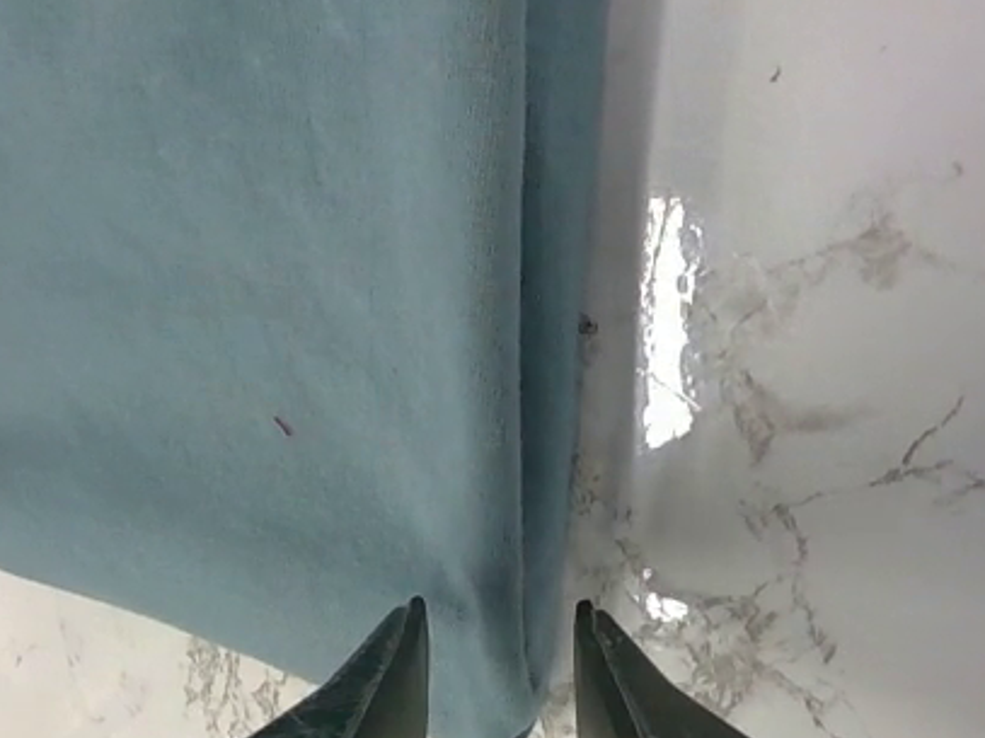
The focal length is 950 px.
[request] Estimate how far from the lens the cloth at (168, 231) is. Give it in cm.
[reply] about 18.5 centimetres
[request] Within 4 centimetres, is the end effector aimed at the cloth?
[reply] no
